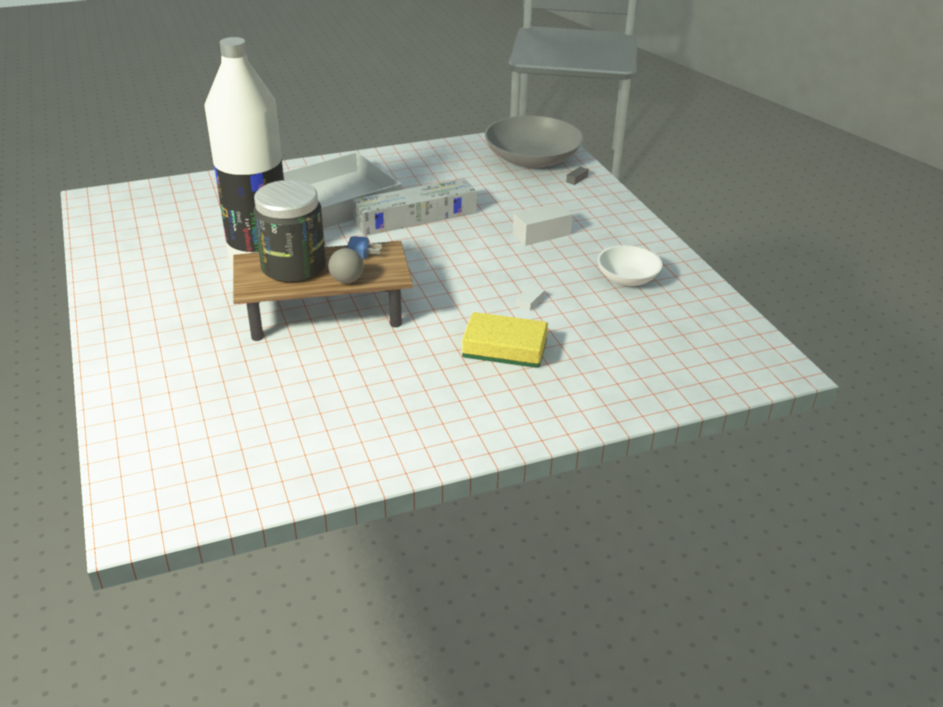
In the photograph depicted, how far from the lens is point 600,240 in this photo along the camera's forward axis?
4.677 ft

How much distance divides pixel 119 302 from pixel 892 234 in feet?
9.350

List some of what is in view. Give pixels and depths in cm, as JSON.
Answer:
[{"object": "jar", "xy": [289, 231], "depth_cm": 114.6}, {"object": "bottle", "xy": [241, 144], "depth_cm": 121.1}]

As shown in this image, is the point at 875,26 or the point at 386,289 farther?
the point at 875,26

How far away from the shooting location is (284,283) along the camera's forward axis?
1195 millimetres

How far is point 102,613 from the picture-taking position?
6.601ft

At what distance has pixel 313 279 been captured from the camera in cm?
120.3

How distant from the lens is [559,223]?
4.642 feet

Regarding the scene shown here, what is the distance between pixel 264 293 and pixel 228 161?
7.37 inches

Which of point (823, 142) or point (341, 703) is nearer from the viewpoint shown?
point (341, 703)

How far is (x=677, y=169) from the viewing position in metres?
3.729

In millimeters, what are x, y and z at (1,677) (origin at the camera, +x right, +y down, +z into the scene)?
(-914, 631, 1885)

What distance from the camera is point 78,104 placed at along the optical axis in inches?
162.53

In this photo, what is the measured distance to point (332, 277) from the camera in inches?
47.52

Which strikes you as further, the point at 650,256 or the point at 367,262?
the point at 650,256

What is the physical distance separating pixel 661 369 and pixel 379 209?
489mm

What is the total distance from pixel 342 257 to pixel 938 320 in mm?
2363

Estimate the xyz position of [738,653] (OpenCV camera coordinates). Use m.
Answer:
(0.540, 0.607, 1.961)
